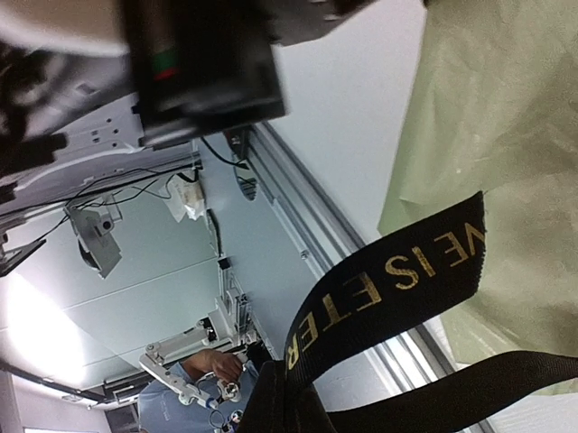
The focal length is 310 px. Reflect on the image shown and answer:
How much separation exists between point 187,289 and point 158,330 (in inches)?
25.49

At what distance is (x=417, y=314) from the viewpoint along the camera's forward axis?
7.8cm

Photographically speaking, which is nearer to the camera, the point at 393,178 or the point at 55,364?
the point at 393,178

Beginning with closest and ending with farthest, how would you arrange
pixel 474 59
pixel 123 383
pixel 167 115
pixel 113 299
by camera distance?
1. pixel 167 115
2. pixel 474 59
3. pixel 113 299
4. pixel 123 383

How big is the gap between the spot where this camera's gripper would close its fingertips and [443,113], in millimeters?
137

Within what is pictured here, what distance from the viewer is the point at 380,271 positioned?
0.280 ft

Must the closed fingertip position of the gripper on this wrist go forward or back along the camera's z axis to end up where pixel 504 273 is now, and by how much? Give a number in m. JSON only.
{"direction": "forward", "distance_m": 0.028}

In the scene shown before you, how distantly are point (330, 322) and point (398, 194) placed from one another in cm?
12.8

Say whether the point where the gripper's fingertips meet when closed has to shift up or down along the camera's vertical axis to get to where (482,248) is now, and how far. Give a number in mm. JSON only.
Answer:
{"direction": "up", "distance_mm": 41}

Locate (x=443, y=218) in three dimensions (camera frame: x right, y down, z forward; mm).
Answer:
(50, 1, 88)

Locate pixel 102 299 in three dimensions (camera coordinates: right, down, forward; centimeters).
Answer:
(-111.0, 50.6, 166.0)

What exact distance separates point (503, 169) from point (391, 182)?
90 mm

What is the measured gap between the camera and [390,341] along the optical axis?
10.67 inches

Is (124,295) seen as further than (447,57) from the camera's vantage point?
Yes

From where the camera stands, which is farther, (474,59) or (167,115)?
(474,59)

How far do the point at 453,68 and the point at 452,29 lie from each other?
1.9 centimetres

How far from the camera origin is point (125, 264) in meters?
1.534

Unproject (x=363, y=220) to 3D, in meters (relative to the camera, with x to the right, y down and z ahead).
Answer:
(0.074, 0.003, 0.279)

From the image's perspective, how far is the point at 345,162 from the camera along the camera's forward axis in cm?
27.8

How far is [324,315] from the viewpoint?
8.3cm

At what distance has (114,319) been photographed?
1.886 metres

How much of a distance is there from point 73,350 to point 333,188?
104.60 inches

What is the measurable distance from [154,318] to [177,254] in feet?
2.583

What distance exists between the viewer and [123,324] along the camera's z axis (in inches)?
77.83

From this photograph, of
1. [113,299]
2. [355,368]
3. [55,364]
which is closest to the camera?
[355,368]

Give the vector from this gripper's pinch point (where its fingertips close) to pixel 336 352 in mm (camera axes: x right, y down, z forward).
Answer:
(12, -15, -16)

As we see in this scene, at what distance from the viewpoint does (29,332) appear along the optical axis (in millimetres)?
1563
